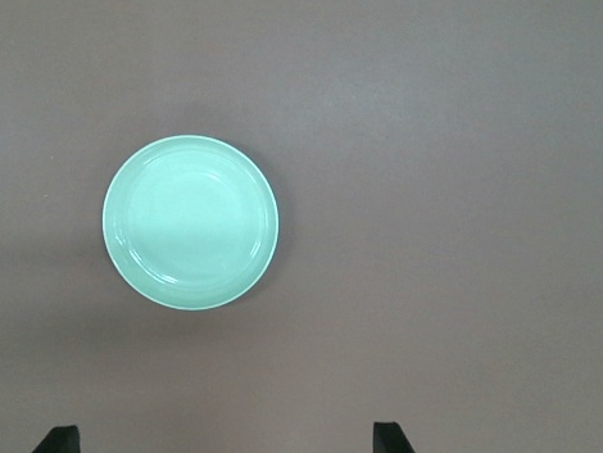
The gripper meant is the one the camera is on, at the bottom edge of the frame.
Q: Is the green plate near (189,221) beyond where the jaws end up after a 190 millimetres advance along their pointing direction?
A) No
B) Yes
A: B
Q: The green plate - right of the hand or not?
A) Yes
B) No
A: B
